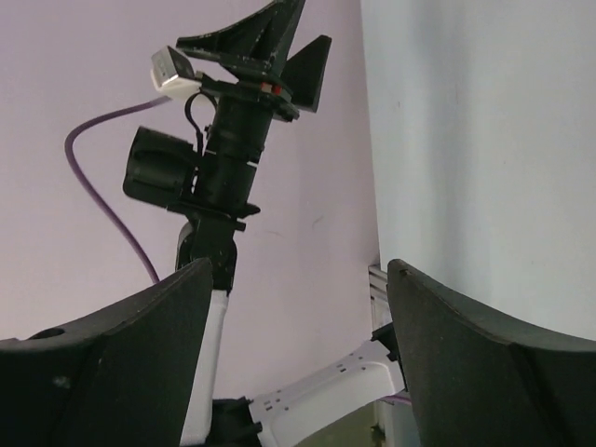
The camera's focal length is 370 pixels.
How far does the camera sit from pixel (167, 139) in centimeters?
I'd estimate 34.3 centimeters.
Looking at this photo, what's the depth of pixel (36, 270) in centimeters?
Around 61.5 centimeters.
Checking: how far is pixel (136, 138) from my camera right now in centimeters?
Roughly 33.4 centimeters.
